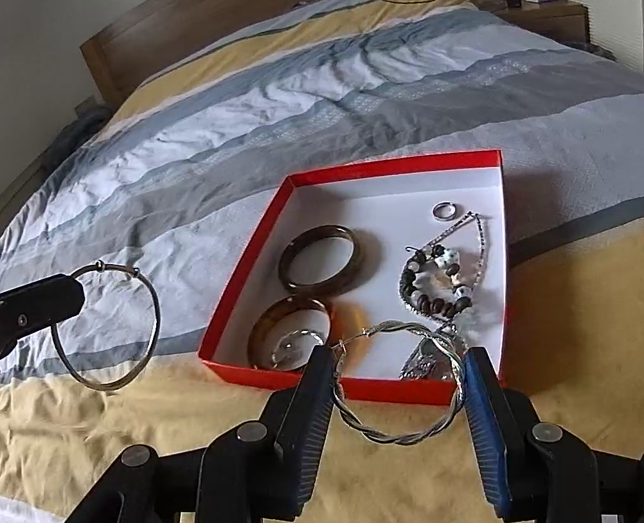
Estimate depth: the spot at pixel <613, 361>.
Answer:
173mm.
distance camera the spot at pixel <366, 2>
Answer:
1248mm.
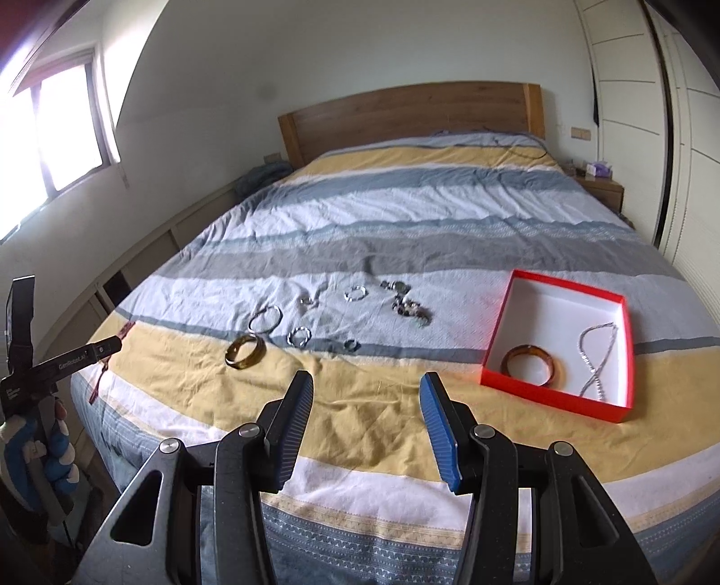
Estimate depth: the spot at pixel <174, 497>.
Answer:
45mm.
distance camera the spot at pixel <526, 426>
Answer:
249mm.
